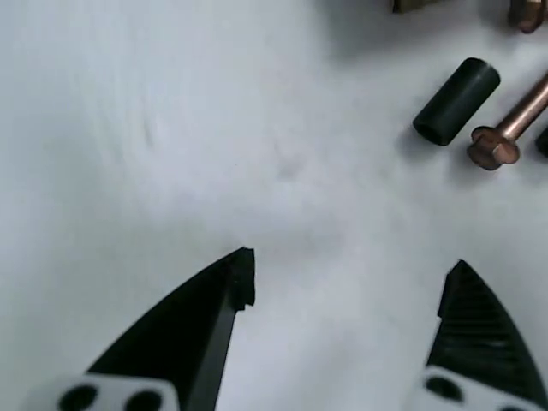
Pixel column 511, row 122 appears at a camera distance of 16.1cm.
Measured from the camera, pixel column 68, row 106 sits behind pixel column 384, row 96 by 2.8cm.
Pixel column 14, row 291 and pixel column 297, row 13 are 20.4cm apart.
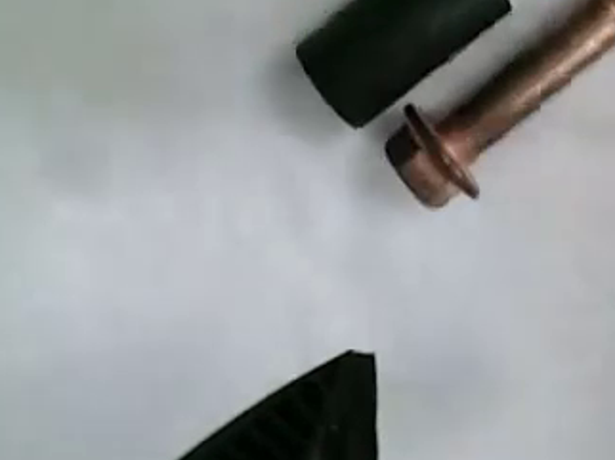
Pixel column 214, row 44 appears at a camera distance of 17.2cm.
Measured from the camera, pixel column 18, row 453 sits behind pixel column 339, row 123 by 3.6cm.
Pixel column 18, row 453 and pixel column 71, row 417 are 1.7cm apart.
